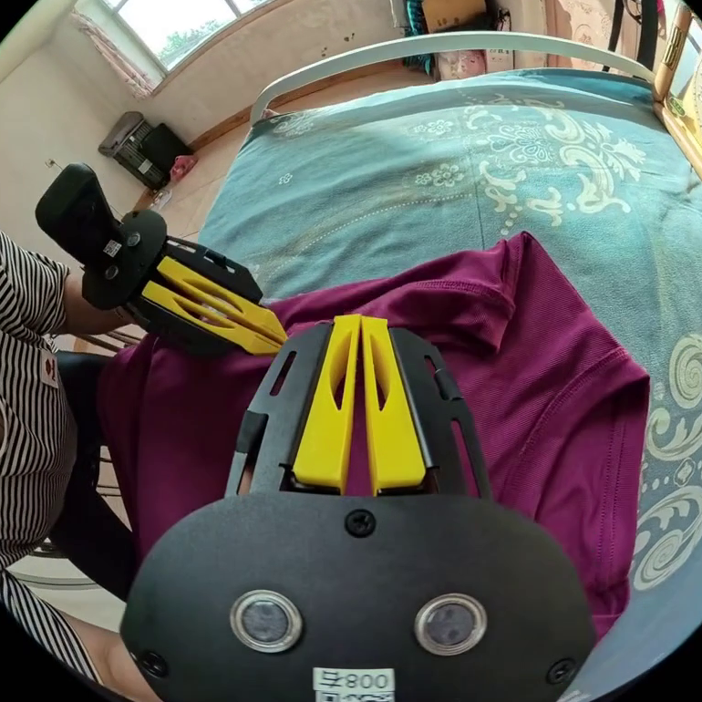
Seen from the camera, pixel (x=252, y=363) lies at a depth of 9 inches.
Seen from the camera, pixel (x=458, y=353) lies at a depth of 7 inches.
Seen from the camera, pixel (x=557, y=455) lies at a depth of 5 inches.
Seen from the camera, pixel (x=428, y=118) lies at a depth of 10 inches.
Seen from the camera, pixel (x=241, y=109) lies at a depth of 64 inches.
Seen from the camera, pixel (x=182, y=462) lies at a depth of 9 inches.
